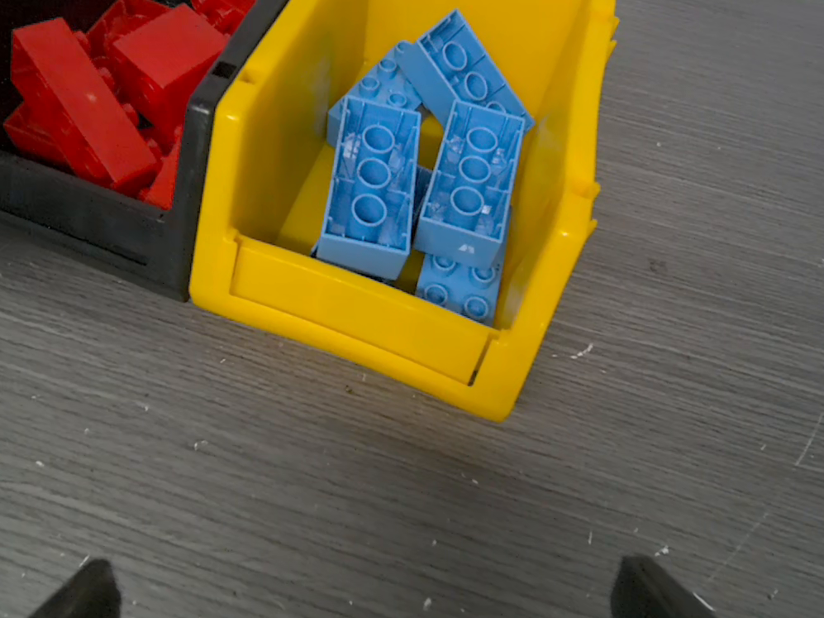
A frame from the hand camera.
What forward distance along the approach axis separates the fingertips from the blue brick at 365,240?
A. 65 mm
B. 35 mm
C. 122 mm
C
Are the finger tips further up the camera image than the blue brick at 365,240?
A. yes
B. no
B
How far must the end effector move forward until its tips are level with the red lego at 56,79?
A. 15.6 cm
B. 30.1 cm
A
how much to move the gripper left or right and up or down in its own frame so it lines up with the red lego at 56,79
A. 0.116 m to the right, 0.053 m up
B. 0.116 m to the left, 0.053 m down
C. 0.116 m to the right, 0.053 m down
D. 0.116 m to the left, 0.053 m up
D
